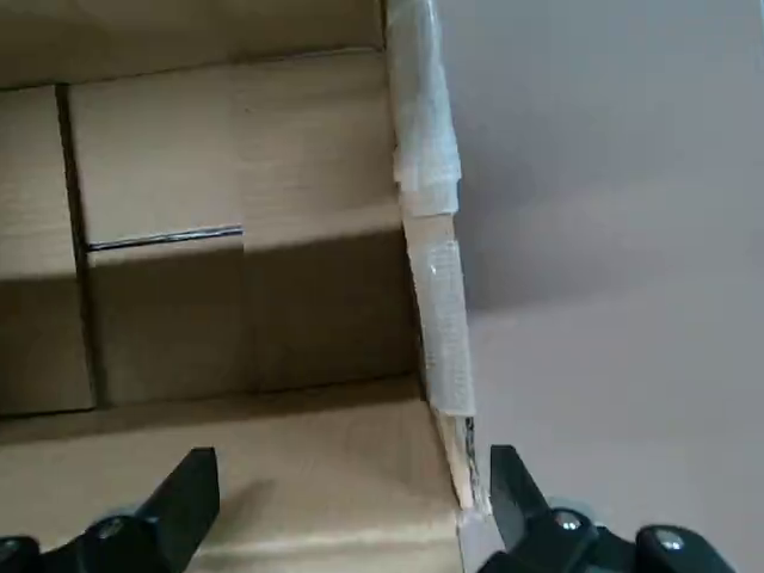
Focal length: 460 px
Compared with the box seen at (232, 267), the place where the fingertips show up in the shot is lower.
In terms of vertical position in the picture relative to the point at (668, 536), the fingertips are further up.
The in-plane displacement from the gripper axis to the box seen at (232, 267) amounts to 9.5 cm left and 5.0 cm up.
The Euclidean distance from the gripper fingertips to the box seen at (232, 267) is 19.8 cm.
